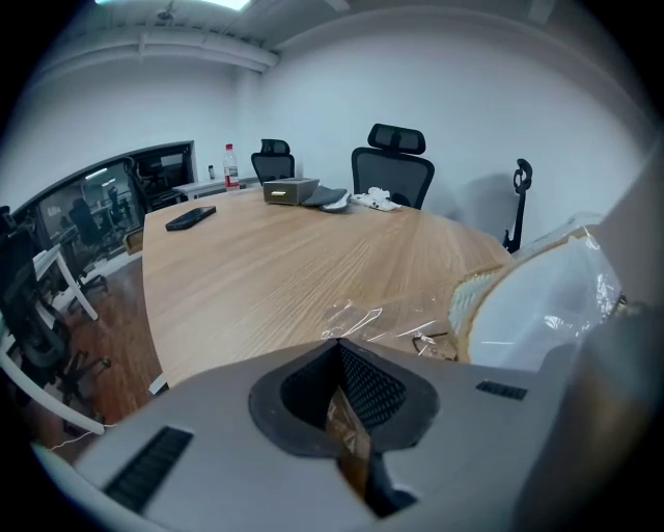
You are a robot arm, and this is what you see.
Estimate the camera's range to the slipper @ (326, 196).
46.0 cm.
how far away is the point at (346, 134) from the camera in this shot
129.9 cm.
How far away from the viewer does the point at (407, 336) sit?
13.1 cm.
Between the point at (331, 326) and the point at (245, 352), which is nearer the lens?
The point at (245, 352).
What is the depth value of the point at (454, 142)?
87.0 cm.
